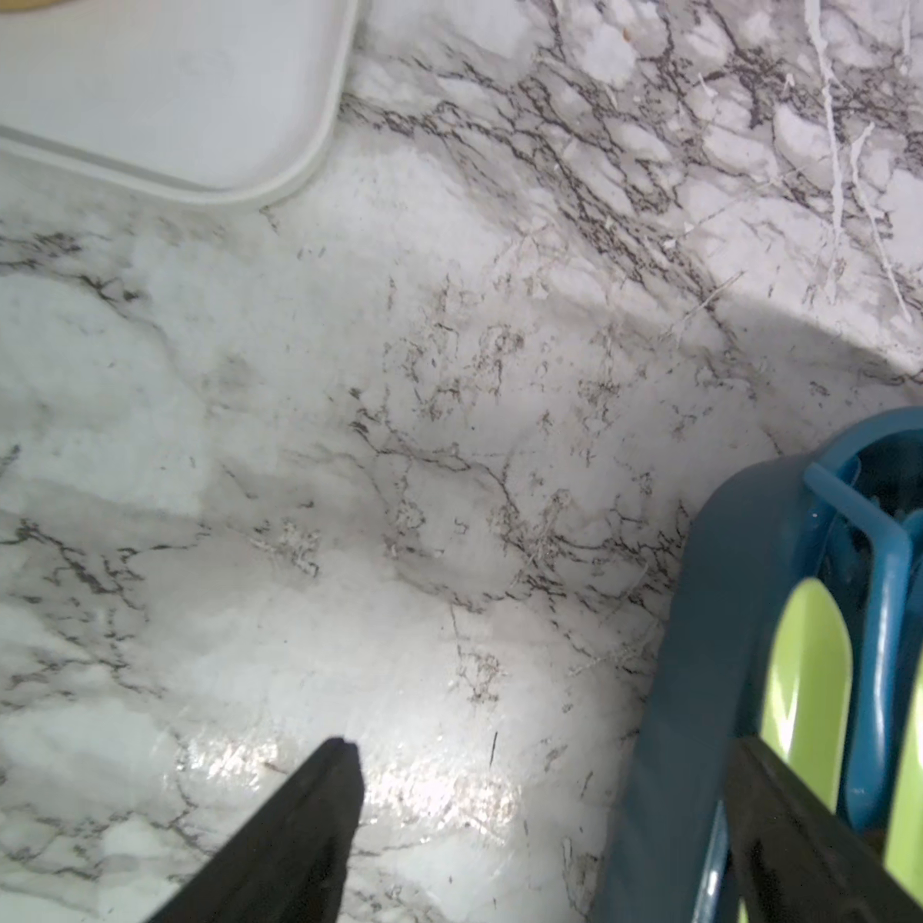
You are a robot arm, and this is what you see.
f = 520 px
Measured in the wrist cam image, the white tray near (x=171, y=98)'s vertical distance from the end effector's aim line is 4.4 inches up.
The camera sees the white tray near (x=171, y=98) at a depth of 5.8 inches.
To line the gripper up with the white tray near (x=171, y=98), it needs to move 4.1 inches left.
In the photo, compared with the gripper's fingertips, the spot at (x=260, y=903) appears lower.
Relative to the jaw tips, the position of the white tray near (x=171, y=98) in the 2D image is higher.
